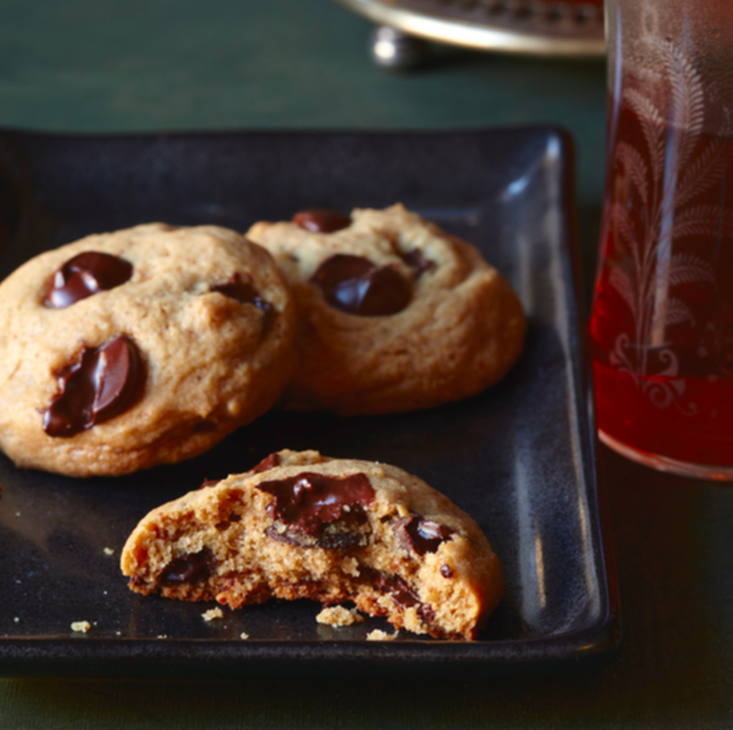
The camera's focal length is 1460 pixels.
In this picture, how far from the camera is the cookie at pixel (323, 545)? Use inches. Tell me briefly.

It's 10.2 inches away.

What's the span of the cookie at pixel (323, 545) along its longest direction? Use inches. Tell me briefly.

around 2.6 inches

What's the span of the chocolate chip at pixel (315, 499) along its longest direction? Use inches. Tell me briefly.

I'd say 0.7 inches.

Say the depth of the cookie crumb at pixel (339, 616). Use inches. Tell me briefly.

I'd estimate 10.3 inches.

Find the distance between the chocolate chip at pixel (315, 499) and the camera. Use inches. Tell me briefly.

10.2 inches, roughly.

